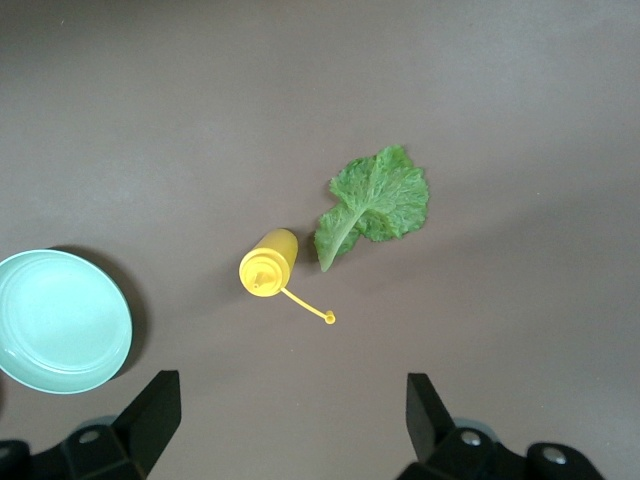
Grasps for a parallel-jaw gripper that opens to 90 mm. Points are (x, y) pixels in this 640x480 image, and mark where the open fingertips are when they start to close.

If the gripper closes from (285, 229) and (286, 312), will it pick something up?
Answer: Yes

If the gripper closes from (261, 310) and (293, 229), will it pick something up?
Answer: Yes

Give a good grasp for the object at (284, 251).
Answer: [[231, 281], [307, 267]]

